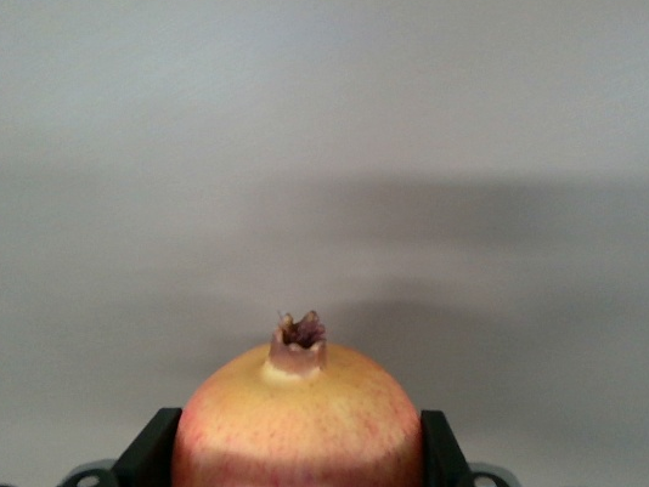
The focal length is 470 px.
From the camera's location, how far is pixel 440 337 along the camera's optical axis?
237mm

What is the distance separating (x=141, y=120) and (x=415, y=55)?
0.129m

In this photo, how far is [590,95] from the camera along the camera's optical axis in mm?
206

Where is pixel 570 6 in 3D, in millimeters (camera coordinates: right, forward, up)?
(105, 199, 101)

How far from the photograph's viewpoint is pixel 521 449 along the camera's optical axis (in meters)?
0.248

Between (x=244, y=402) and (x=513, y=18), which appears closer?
(x=244, y=402)

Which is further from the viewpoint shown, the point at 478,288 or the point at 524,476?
the point at 524,476

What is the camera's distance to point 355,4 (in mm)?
205

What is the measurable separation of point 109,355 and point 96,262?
0.051 m

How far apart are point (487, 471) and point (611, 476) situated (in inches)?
7.72

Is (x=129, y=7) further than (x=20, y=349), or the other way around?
(x=20, y=349)

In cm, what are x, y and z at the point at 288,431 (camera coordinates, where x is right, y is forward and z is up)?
(-0.9, 11.2, -4.5)

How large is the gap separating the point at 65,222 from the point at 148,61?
0.090 m

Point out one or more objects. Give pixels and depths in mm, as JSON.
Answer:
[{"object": "pomegranate", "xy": [298, 449], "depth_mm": 110}]

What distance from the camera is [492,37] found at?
0.204m

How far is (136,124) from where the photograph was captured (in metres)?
0.223

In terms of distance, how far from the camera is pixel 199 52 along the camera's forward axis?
0.702 feet

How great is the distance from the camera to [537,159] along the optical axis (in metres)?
0.214
